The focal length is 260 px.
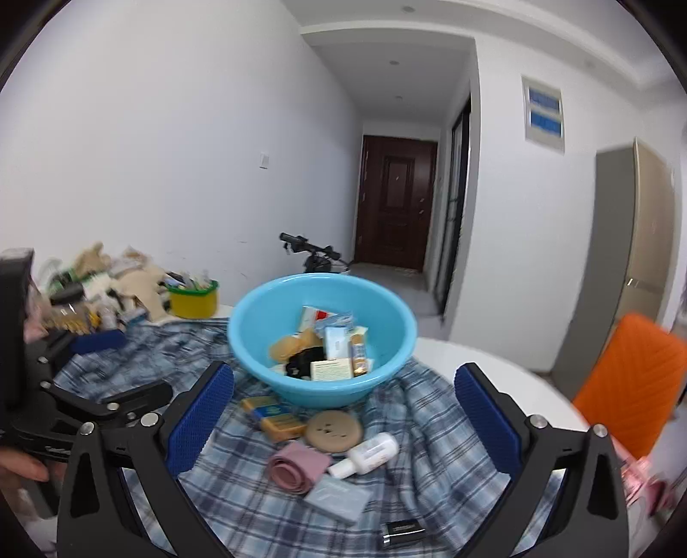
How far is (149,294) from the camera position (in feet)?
1.962

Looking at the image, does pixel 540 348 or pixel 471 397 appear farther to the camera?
pixel 540 348

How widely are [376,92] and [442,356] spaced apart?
3185 millimetres

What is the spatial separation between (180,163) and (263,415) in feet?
3.185

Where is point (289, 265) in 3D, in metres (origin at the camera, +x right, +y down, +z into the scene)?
(-0.409, -0.176, 2.030)

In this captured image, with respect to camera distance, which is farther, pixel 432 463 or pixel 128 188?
pixel 128 188

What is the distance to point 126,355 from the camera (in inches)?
15.61

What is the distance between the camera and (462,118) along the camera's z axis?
6.855ft

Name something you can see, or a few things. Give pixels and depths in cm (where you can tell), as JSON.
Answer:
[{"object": "pink roll", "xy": [299, 466], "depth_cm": 23.8}, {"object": "grey packet", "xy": [339, 498], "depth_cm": 22.5}, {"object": "yellow-blue box", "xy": [273, 415], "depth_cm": 32.9}, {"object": "orange chair", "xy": [626, 386]}, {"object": "light blue basin", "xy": [386, 317], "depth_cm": 48.3}, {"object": "yellow-green tub", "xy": [193, 298], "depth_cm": 60.1}]

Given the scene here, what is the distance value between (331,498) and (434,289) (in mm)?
3330

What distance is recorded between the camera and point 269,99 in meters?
1.236

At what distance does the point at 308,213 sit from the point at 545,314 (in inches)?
81.63

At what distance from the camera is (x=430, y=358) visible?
56.8 cm

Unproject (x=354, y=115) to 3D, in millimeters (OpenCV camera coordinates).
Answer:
(183, -2382, 3079)

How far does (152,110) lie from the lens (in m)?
0.574

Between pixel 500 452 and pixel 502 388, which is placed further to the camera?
pixel 502 388

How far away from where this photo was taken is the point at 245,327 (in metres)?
0.424

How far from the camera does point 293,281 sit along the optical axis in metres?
0.535
